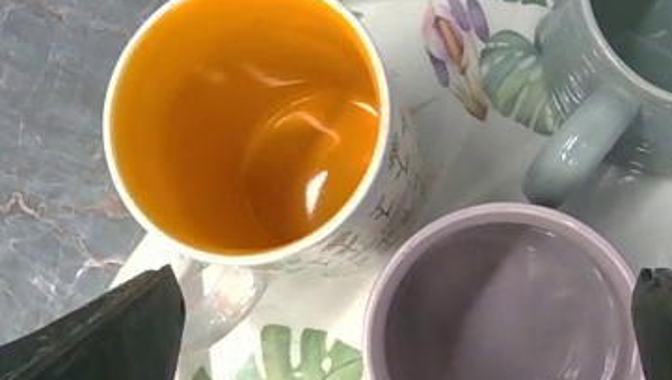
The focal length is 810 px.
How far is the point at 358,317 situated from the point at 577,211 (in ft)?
0.340

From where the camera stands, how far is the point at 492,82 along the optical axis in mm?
349

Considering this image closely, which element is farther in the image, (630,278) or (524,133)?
(524,133)

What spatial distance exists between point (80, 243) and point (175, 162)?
0.121 meters

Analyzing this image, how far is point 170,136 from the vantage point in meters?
0.276

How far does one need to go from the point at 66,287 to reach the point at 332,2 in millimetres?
208

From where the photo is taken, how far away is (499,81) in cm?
34.8

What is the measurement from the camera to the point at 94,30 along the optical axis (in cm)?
39.1

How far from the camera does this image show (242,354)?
0.353 metres

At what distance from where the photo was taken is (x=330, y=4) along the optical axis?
239mm

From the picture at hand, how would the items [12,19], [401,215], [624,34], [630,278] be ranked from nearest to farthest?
[630,278], [401,215], [624,34], [12,19]

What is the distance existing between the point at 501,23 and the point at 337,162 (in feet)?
0.313

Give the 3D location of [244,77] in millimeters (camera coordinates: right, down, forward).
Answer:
(-33, -42, 303)

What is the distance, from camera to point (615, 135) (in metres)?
0.260

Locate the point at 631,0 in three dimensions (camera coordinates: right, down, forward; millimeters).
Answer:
(127, -81, 335)

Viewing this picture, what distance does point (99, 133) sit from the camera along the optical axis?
383mm

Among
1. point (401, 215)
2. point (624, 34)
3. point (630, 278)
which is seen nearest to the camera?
point (630, 278)

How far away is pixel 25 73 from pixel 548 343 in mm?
270

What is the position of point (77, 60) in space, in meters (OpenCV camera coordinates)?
(-0.120, -0.061, 0.390)

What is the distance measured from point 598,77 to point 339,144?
0.397 feet

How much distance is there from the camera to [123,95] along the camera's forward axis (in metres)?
0.250

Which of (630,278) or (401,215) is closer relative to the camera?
(630,278)
